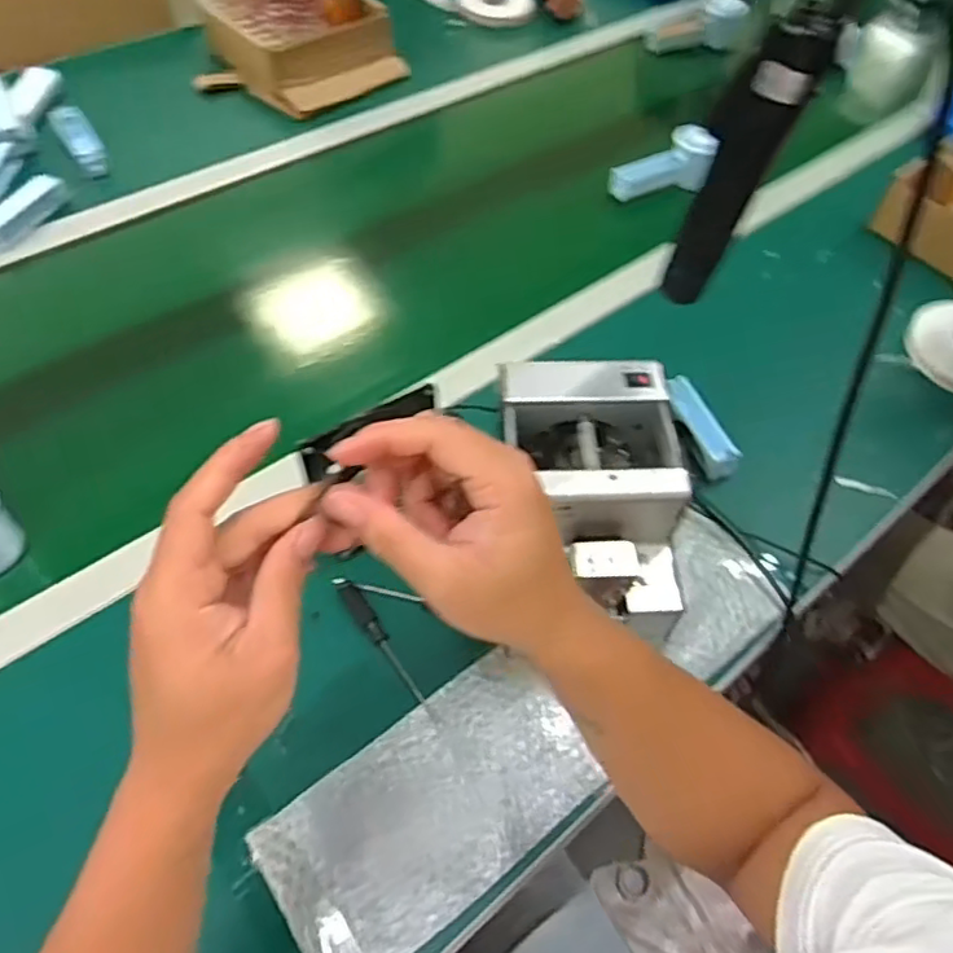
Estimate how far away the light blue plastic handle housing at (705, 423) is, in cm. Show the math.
Endpoints: (677, 374), (728, 476)
Actual span: about 10.7 cm
Span in the image = sqrt((728 - 677)^2 + (476 - 374)^2) = 114 px
Focal length: about 750 px
Depth = focal length * actual span / span in the image = 750 * 10.7 / 114 = 70.4 cm
